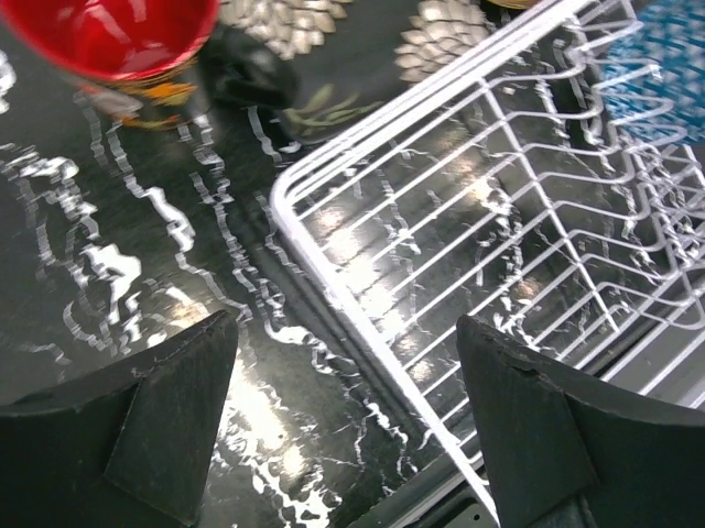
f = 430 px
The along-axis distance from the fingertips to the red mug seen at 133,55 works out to 230mm.
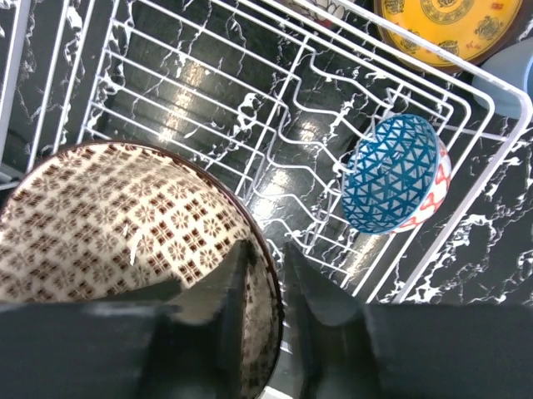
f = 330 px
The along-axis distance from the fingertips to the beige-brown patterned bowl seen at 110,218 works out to 15mm.
